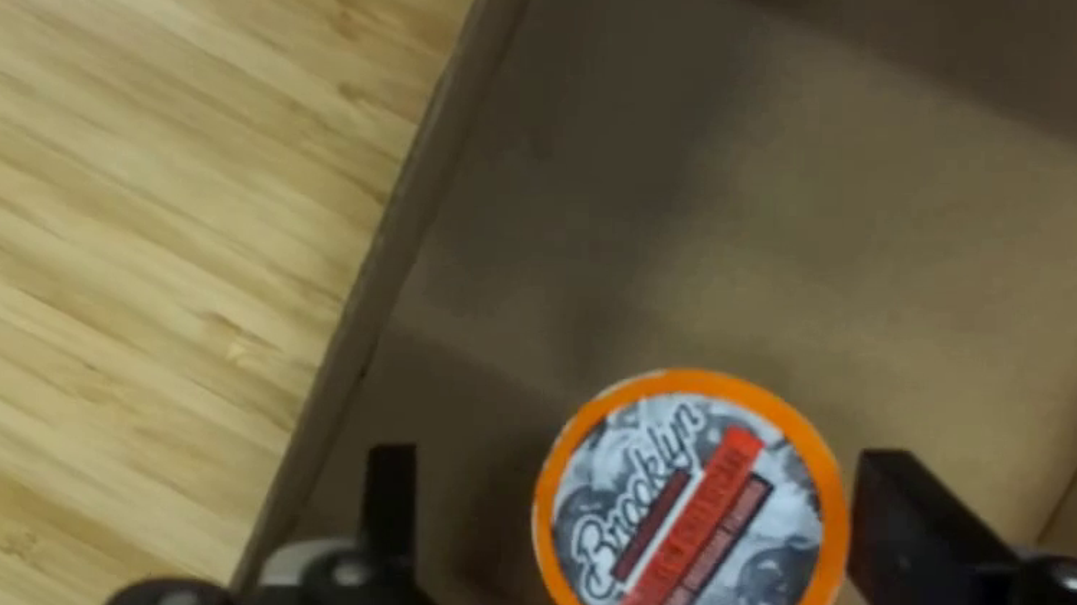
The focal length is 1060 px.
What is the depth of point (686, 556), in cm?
16.7
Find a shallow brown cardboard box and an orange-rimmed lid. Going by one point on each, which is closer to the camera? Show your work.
Shallow brown cardboard box: at (883, 149), depth ≈ 20.9 cm
Orange-rimmed lid: at (690, 502), depth ≈ 16.7 cm
Compare the depths: 16.7 < 20.9
Closer to the camera: orange-rimmed lid
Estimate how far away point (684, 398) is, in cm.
16.9
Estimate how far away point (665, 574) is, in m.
0.168
